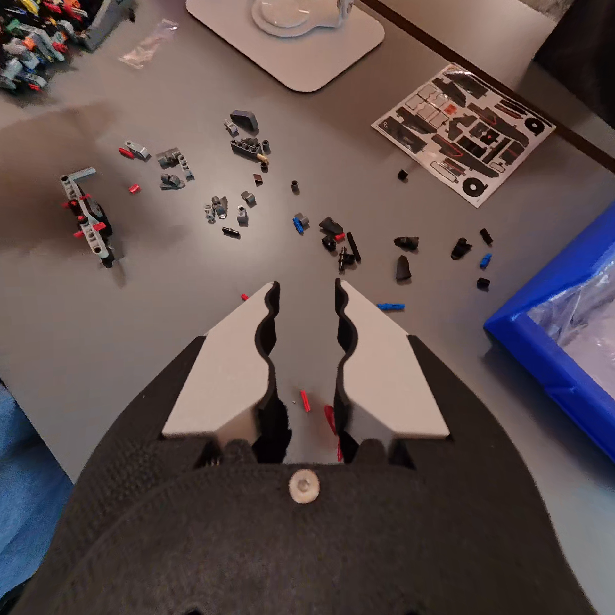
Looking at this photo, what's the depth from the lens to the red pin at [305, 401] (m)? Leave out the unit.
0.209
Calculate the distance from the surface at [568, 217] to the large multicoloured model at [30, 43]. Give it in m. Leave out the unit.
0.599
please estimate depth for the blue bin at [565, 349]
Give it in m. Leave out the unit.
0.188
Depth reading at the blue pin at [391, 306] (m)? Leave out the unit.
0.234
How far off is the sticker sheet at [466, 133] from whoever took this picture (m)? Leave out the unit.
0.299
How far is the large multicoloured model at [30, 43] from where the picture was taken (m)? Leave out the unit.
0.273
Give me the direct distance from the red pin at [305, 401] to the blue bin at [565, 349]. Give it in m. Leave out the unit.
0.197
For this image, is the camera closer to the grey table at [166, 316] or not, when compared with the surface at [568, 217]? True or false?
True
